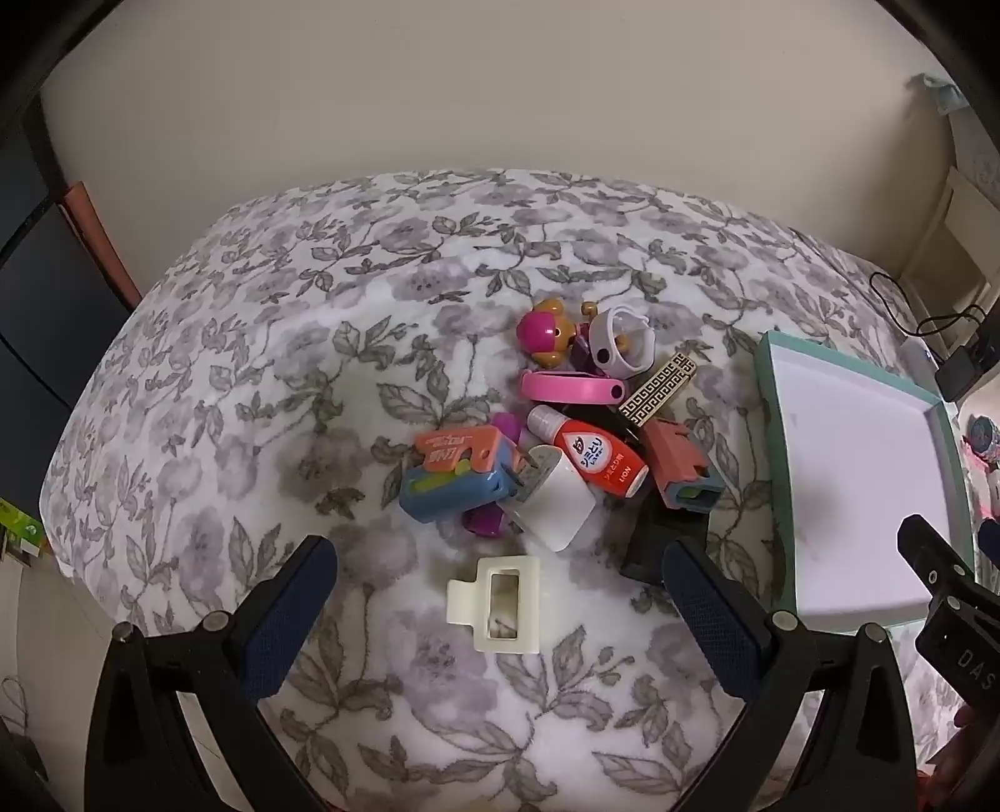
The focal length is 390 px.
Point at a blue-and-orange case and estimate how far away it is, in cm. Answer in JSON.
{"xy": [459, 478], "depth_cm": 19.7}
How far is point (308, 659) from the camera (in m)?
0.18
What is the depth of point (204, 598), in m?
0.20
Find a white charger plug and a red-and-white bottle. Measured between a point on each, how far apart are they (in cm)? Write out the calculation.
White charger plug: pixel (559, 503), depth: about 19.5 cm
Red-and-white bottle: pixel (599, 459), depth: about 19.7 cm
Gap in the image plane: about 3.1 cm
Depth gap = 19.7 - 19.5 = 0.2 cm
Total distance = sqrt(gap in the image plane^2 + depth gap^2) = sqrt(3.1^2 + 0.2^2) = 3.1 cm
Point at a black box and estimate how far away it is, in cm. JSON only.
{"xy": [657, 543], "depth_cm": 18.5}
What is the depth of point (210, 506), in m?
0.23
